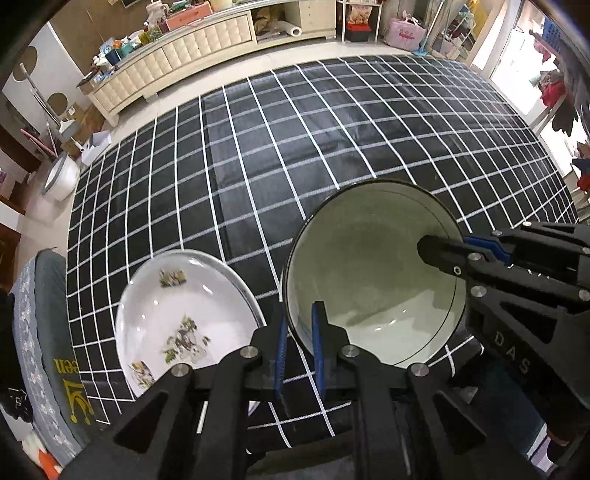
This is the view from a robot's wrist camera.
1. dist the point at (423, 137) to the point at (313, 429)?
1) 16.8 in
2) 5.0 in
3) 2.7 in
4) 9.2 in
1
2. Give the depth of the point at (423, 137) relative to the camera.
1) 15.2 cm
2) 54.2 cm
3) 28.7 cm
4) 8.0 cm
3
